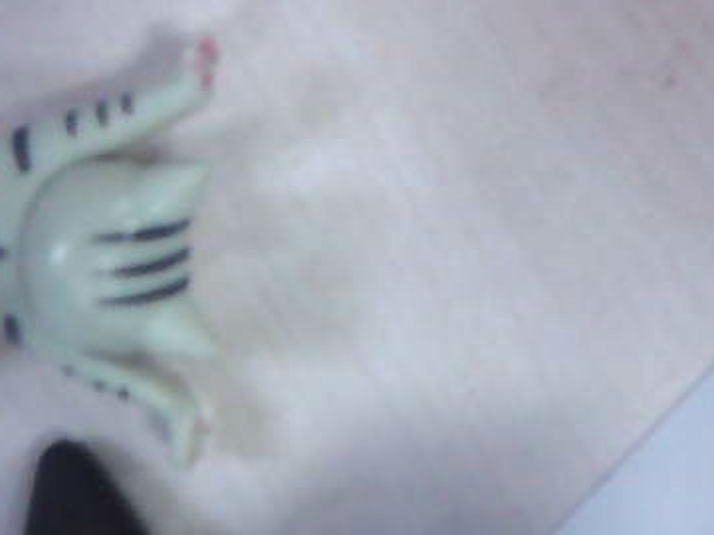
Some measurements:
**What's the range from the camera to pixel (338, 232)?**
Approximately 0.100 m.

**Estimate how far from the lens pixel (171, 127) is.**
Approximately 0.099 m.

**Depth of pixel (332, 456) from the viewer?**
Approximately 0.101 m.

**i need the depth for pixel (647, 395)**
Approximately 0.100 m.

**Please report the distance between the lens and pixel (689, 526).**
Approximately 0.101 m.

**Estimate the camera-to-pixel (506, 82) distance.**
Approximately 0.099 m.

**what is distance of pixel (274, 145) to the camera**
Approximately 0.099 m.

